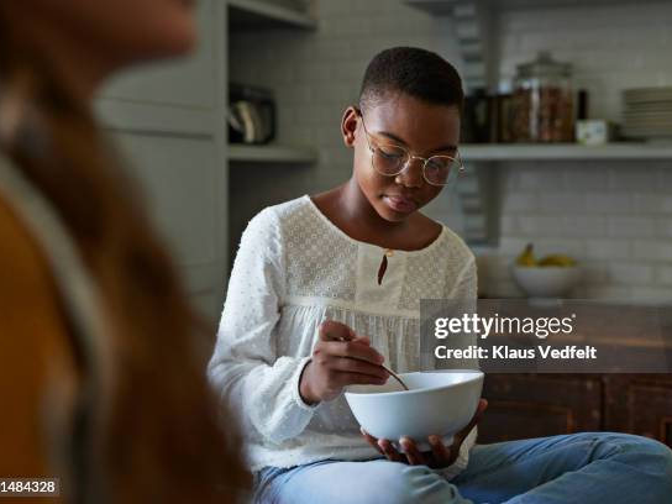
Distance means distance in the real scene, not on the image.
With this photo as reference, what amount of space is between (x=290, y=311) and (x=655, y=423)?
161 cm

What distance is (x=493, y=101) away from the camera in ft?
12.0

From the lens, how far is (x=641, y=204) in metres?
3.71

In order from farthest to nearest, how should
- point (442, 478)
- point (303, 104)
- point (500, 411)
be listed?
point (303, 104) → point (500, 411) → point (442, 478)

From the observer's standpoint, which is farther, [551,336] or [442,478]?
[551,336]

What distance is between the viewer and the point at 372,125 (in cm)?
207

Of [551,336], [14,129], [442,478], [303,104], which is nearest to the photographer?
[14,129]

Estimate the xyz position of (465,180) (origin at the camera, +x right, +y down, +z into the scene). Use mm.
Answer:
(459, -252, 3759)

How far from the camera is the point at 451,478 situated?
203 centimetres

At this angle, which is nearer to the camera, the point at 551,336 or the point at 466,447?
the point at 466,447

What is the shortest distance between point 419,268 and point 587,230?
1.75 meters

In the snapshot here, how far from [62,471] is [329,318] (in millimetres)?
1323

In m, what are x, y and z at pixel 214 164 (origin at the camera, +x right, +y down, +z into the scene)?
(-0.41, -0.30, 3.61)

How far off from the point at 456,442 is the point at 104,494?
1261 mm

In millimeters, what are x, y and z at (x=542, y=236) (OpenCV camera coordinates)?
(754, -56, 3848)

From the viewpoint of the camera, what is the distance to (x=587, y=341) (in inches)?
123

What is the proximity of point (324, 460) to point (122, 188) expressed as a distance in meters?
1.30

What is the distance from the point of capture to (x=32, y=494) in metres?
0.73

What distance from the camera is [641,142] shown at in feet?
11.3

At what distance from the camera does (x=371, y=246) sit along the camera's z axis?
2.15 metres

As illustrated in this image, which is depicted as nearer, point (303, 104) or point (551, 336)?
point (551, 336)

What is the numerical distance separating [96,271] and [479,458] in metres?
1.50

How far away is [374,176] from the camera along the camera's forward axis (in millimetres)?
2040
